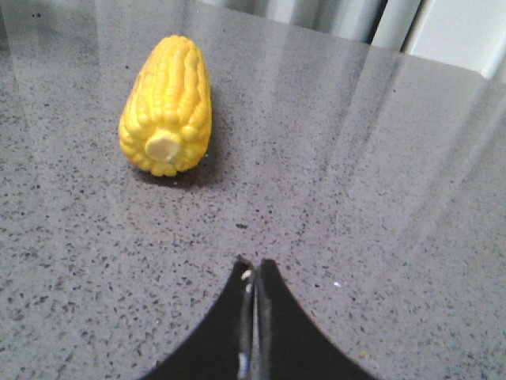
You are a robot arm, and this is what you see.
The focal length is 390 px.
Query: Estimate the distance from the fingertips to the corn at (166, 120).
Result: approx 0.114 m
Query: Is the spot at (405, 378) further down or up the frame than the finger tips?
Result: down
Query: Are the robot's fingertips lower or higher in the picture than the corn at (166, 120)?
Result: lower
